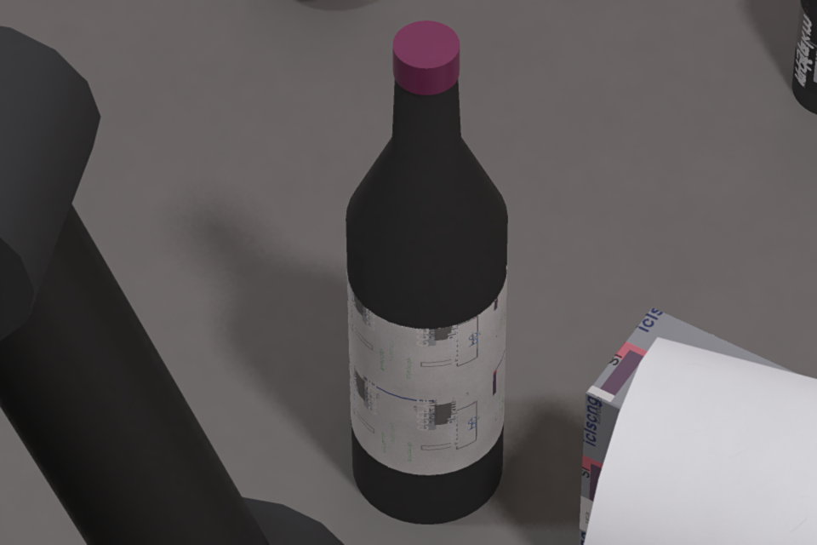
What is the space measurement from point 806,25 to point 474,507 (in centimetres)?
34.0

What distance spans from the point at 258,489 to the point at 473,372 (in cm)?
15.4

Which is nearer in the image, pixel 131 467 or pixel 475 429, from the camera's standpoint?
pixel 131 467

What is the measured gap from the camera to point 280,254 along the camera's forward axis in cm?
201.9

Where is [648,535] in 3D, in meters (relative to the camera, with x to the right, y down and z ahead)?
(0.077, 0.085, 1.229)

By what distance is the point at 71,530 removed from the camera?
1.899m

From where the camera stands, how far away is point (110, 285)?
149.3 centimetres

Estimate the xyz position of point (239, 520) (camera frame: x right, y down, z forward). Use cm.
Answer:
(-7.0, 10.3, 158.1)

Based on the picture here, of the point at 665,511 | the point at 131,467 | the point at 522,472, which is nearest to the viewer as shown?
the point at 665,511

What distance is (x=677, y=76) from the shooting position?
82.84 inches

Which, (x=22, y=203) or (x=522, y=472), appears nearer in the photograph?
(x=22, y=203)

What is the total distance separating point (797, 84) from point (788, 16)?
0.064m

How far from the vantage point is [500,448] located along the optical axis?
1.898 meters

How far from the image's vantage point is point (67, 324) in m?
1.472

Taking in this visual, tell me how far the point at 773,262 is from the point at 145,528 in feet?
1.859

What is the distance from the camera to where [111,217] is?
2037 millimetres

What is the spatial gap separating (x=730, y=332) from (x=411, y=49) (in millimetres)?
355

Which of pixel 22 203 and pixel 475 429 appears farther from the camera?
pixel 475 429

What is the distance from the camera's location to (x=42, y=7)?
214.3 cm

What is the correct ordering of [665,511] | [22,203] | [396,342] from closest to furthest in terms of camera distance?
[665,511]
[22,203]
[396,342]

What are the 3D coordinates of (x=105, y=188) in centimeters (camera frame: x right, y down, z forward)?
(-16.3, -4.5, 205.1)

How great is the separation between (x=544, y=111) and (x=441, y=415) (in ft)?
0.989

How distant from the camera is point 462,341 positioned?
180.0 cm
